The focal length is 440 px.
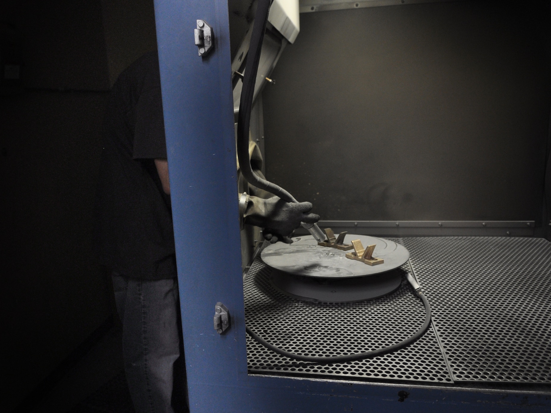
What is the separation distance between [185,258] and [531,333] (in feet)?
2.50

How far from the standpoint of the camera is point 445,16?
1.58 metres

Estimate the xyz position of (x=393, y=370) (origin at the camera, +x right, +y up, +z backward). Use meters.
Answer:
(0.22, -0.31, -0.84)

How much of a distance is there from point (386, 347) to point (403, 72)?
1.11m

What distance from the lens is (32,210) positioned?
1902 mm

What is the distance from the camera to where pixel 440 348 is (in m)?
0.92

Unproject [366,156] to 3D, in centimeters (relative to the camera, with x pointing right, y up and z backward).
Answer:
(36, 20, -173)

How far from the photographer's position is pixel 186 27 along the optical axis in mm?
704

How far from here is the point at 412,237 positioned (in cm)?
172

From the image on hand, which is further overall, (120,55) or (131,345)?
(120,55)

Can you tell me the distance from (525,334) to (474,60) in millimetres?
1039

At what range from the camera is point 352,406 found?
0.81 meters

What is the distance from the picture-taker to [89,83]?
2196 mm

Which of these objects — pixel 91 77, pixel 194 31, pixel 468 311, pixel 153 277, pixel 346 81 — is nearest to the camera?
pixel 194 31

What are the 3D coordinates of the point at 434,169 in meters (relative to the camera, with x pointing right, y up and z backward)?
(0.61, 0.14, -1.70)

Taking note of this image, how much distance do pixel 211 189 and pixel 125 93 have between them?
2.15 ft

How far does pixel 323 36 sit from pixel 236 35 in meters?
0.68

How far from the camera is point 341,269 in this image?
1.16m

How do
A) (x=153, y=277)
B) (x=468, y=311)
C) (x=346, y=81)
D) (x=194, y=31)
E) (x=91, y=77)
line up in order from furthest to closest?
(x=91, y=77)
(x=346, y=81)
(x=153, y=277)
(x=468, y=311)
(x=194, y=31)

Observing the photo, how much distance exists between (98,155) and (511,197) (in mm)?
1930

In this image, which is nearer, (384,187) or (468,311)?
(468,311)

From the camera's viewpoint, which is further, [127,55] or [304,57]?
[127,55]

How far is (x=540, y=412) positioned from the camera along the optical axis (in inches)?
30.2
